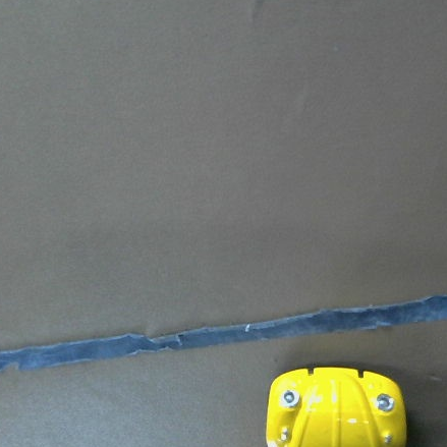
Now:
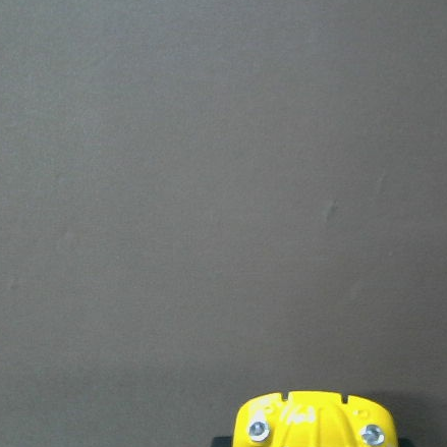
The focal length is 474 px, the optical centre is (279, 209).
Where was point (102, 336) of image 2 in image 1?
[35, 200]
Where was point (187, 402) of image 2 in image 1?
[142, 252]
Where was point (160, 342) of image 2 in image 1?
[97, 196]
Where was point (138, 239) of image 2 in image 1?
[40, 85]
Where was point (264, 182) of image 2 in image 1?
out of view
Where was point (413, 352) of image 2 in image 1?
[374, 161]
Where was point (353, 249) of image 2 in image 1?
[290, 52]
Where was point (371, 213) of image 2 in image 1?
[304, 0]
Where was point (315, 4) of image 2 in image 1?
out of view
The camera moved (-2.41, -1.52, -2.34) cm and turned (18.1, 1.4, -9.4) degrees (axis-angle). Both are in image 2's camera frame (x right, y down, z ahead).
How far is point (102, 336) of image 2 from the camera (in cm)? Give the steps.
Same point in image 1: (35, 200)
Lens distortion: small
With the camera's turn undone = (35, 200) rotated by (-18.1, -1.4, 9.4) degrees = (4, 310)
Parallax in x = 4 - 102 = -98 px
Pixels from centre = 4 - 279 = -275 px
Depth = (focal length * move right - pixels from centre * move ahead) / parallax = (474 * (-2.41) - (-275) * (-2.34)) / (-98) = (-1142.34 - 643.5) / (-98) = -1785.84 / (-98) = 18.2 cm
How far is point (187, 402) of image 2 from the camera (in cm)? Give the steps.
Same point in image 1: (142, 252)
Lens distortion: small
With the camera's turn undone = (142, 252) rotated by (-18.1, -1.4, 9.4) degrees = (100, 386)
Parallax in x = 100 - 187 = -87 px
Pixels from centre = 100 - 279 = -179 px
Depth = (focal length * move right - pixels from centre * move ahead) / parallax = (474 * (-2.41) - (-179) * (-2.34)) / (-87) = (-1142.34 - 418.86) / (-87) = -1561.2 / (-87) = 17.9 cm
